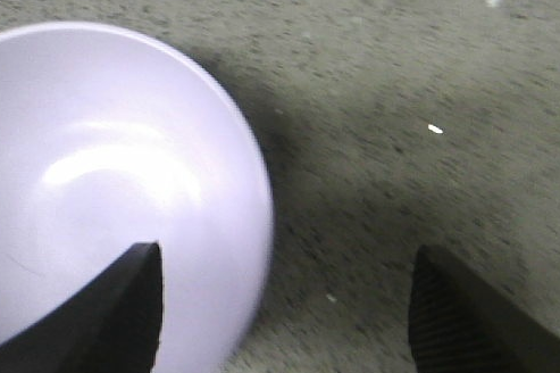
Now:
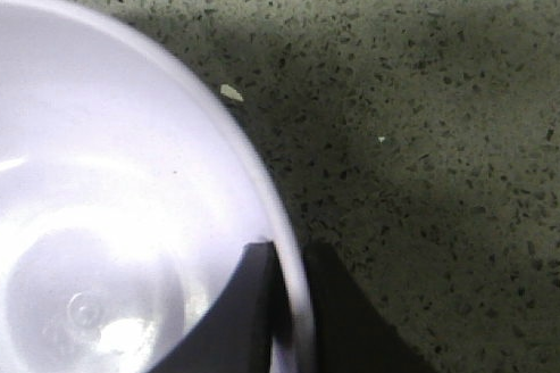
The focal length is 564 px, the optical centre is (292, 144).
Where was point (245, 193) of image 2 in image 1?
[191, 131]
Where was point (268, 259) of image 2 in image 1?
on the gripper
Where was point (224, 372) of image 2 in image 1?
on the gripper
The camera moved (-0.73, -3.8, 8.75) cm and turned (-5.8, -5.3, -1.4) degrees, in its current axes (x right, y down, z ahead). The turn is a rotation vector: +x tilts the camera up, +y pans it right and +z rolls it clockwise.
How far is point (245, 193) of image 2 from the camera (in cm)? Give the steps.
Match in image 1: (191, 131)
Lens distortion: small
With the camera's turn undone = (191, 131) rotated by (5.8, 5.3, 1.4) degrees = (245, 72)
Parallax in y = 72 - 193 = -121 px
Pixels from centre = 72 - 144 = -72 px
Depth = (focal length * move down - pixels from centre * move ahead) / parallax = (564 * (-3.8) - (-72) * 8.75) / (-121) = (-2143.2 - (-630)) / (-121) = -1513.2 / (-121) = 12.5 cm
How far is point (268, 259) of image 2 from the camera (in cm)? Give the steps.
Match in image 1: it moves with the camera, so can't triangulate
Depth by eye ≈ 10.6 cm
